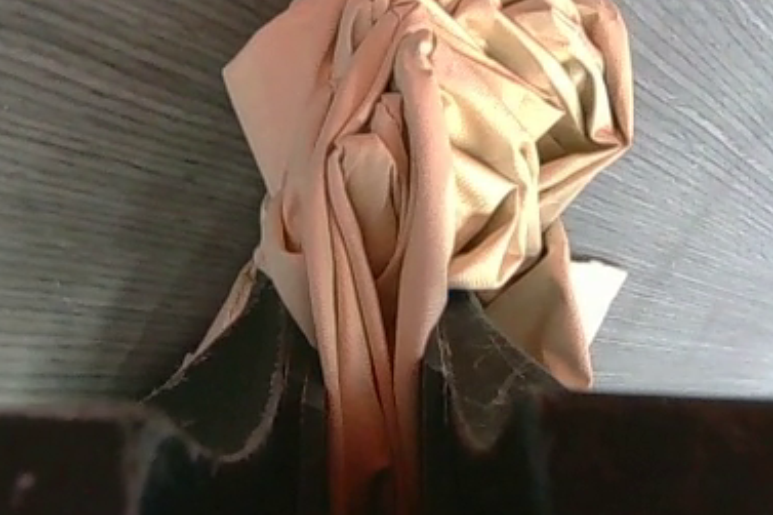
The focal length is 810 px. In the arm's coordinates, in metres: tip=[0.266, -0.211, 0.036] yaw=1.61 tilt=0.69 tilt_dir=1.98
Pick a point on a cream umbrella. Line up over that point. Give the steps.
Cream umbrella: pixel (439, 136)
Going straight down, the gripper lands at: (294, 199)
Error right in the picture: about -0.003 m
Error up in the picture: about 0.042 m
Picture right, in the arm's axes = (cos(yaw), sin(yaw)) = (cos(1.61), sin(1.61)) = (-0.039, 0.999)
Picture up, in the arm's axes = (-sin(yaw), cos(yaw)) = (-0.999, -0.039)
Move = error right * picture right + error up * picture up = -0.003 * (-0.039, 0.999) + 0.042 * (-0.999, -0.039) = (-0.042, -0.005) m
Goal = tip + move = (0.266, -0.211) + (-0.042, -0.005) = (0.224, -0.216) m
Distance to move = sqrt((-0.042)^2 + (-0.005)^2) = 0.042 m
Lined up to begin with (within 0.02 m)? 0.042 >= 0.02, so no
